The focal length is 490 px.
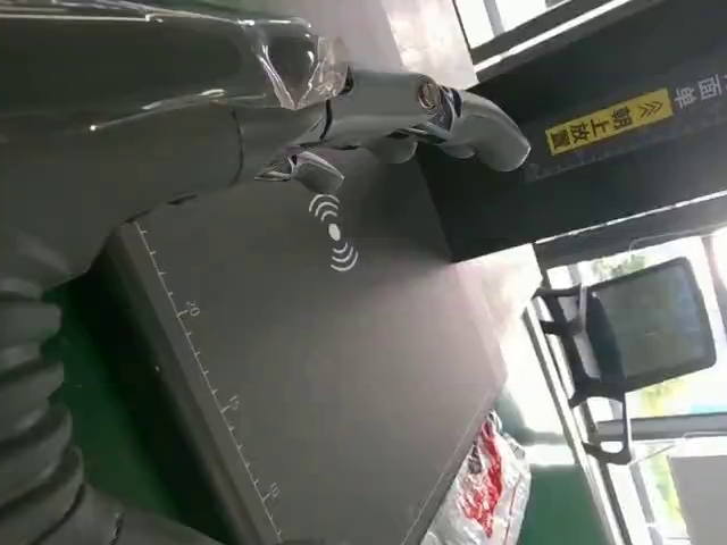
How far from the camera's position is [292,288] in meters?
0.316

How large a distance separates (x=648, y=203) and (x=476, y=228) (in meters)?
0.150

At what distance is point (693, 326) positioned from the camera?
1.069 meters

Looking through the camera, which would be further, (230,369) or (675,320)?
(675,320)

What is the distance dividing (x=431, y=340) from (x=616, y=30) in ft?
0.956

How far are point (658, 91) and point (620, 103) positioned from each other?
1.08 inches

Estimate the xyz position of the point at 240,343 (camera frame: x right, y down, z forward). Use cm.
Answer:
(-6.6, 3.9, 27.2)

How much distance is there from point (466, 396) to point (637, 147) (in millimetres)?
269

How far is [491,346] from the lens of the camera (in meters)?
0.533

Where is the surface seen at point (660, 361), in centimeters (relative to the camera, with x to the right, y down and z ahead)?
(70.4, 21.2, 108.7)

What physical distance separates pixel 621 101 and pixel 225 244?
0.314m

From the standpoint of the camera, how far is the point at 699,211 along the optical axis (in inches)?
61.27

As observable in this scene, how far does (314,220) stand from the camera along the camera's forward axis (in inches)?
13.77

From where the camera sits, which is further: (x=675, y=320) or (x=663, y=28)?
(x=675, y=320)

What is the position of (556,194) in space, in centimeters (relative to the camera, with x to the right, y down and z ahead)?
(16.4, -6.6, 40.0)

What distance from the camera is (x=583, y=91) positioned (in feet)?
1.218

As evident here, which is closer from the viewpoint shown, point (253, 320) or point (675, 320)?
point (253, 320)

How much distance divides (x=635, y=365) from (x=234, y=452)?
111.8 centimetres

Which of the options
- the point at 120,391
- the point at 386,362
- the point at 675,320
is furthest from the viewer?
the point at 675,320

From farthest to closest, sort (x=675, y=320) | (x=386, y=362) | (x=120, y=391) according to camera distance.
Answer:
(x=675, y=320) > (x=386, y=362) > (x=120, y=391)

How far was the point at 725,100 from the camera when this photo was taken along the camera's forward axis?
335 mm

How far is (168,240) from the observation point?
0.827 feet

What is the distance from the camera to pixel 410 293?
42.8 cm
